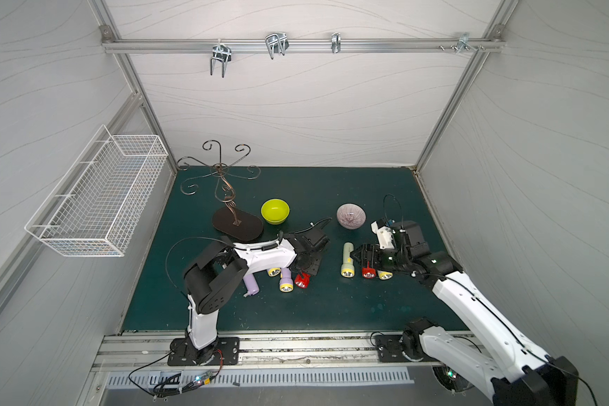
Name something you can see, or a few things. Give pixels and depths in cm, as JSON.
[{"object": "copper wire jewelry stand", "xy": [224, 220], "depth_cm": 101.9}, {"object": "lime green bowl", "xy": [275, 211], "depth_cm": 105.2}, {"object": "pink striped bowl", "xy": [351, 216], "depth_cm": 104.6}]
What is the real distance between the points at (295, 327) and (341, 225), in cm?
39.8
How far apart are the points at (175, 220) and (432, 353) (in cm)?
95.1
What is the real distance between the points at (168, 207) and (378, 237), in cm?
85.7
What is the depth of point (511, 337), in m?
0.43
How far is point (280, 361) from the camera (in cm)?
73.3
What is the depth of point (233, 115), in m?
1.05
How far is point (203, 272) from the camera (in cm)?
50.1
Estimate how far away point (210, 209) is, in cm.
108.6
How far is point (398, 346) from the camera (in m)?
0.75
